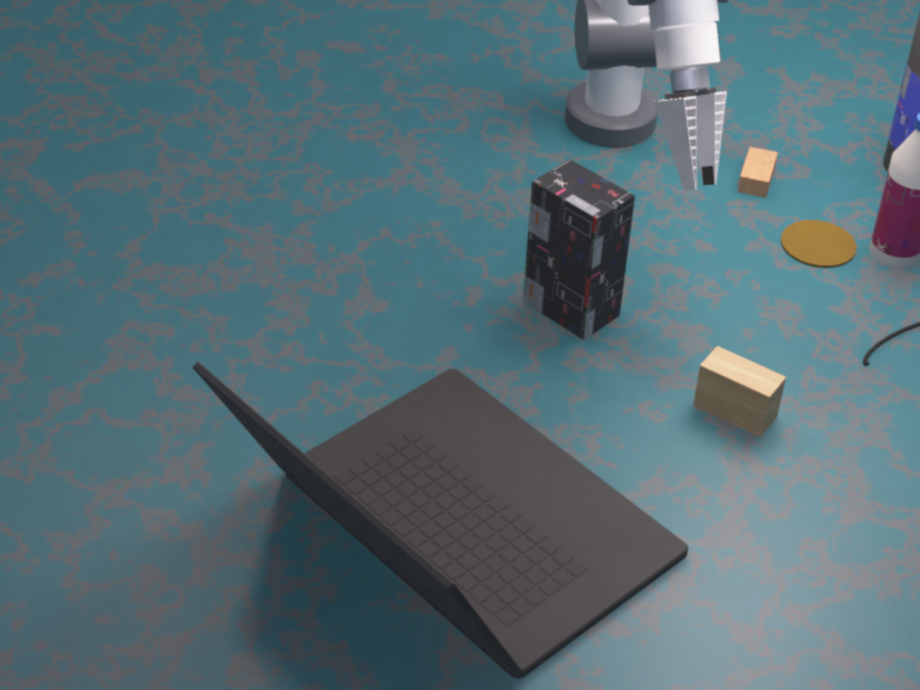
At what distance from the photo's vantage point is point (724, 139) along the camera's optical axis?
223.7cm

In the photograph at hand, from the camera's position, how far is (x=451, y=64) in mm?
2358

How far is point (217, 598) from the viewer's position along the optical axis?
5.265 ft

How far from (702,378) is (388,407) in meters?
0.346

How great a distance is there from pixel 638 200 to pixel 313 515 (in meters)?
0.680

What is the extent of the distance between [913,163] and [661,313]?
0.346 m

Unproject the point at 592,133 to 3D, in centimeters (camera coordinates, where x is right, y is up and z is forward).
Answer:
(17.8, 28.3, 220.3)

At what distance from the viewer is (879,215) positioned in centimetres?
202.1

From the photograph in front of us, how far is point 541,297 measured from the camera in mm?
1931

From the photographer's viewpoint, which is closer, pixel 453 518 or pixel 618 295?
pixel 453 518

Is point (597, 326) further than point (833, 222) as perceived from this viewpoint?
No

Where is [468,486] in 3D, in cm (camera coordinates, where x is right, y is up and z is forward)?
(0.8, -14.7, 171.2)

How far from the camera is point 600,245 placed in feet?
6.003

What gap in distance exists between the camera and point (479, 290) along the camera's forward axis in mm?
1975

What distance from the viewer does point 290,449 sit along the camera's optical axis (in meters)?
1.468

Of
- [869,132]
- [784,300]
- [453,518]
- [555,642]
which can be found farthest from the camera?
[869,132]

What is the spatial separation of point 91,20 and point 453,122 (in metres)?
0.585
